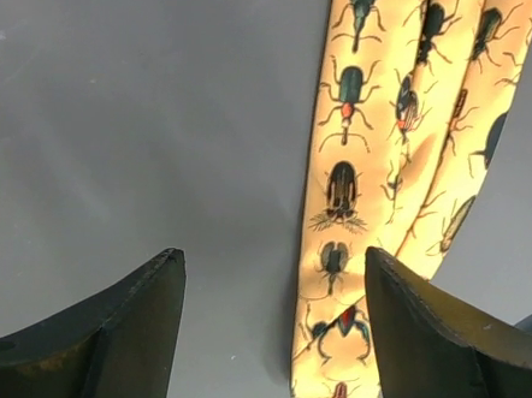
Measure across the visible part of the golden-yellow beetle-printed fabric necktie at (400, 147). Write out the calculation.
True span ≈ 7.1 cm
Edge pixels: (313, 131), (489, 164)
Span in the image = √((489 - 313)² + (164 - 131)²) = 179 px
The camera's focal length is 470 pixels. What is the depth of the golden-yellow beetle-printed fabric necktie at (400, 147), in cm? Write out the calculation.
Distance from the camera = focal length · true span / span in the image = 470 · 7.1 / 179 = 18.6 cm
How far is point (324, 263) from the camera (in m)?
0.182
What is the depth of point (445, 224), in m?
0.186
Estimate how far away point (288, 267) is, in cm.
19.1
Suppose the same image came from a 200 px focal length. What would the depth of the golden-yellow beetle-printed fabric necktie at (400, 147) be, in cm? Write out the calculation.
Distance from the camera = focal length · true span / span in the image = 200 · 7.1 / 179 = 7.9 cm
